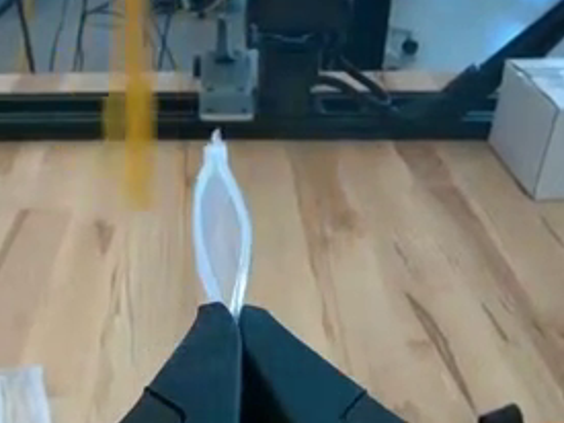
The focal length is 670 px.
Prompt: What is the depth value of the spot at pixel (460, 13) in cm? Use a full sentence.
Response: The distance from the camera to the spot at pixel (460, 13) is 353.2 cm.

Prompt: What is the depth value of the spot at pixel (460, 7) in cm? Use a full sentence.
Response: The distance from the camera to the spot at pixel (460, 7) is 364.8 cm.

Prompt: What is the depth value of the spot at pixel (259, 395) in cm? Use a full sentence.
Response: The distance from the camera to the spot at pixel (259, 395) is 8.0 cm.

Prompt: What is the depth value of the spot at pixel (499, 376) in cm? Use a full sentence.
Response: The distance from the camera to the spot at pixel (499, 376) is 38.3 cm.

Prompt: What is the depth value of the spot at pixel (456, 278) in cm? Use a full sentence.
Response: The distance from the camera to the spot at pixel (456, 278) is 46.0 cm.

